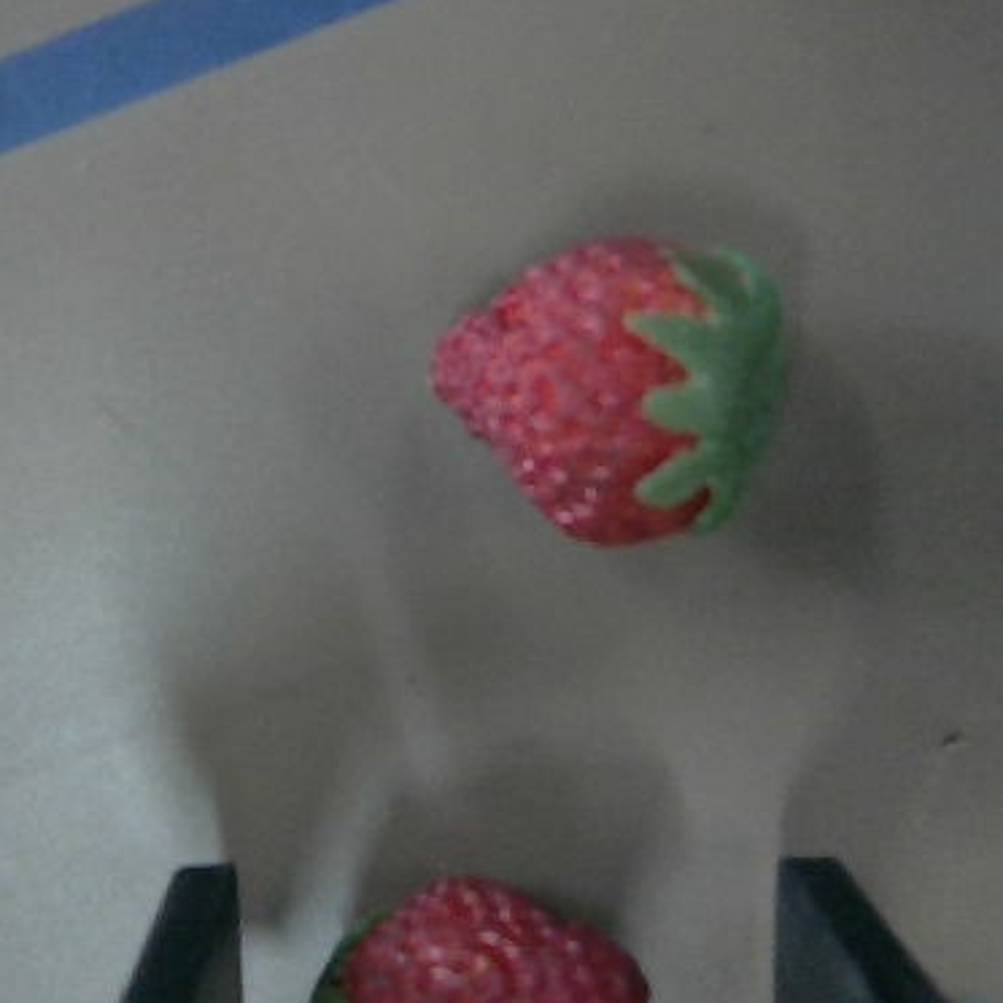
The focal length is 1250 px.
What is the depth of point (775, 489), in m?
0.15
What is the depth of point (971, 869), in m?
0.15
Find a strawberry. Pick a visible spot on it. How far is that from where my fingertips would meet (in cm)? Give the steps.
Where the fingertips would meet: at (503, 921), depth ≈ 16.0 cm
Strawberry: at (624, 373), depth ≈ 11.9 cm
Ahead = object depth − fingertip depth = 11.9 − 16.0 = -4.1 cm
Right of the fingertips ≈ 0.8 cm
Down from the fingertips ≈ -6.7 cm
Straight-line distance = √(ahead² + right² + down²) = √((-4.1)² + 0.8² + (-6.7)²) = 7.9 cm
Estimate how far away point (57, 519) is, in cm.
15.2
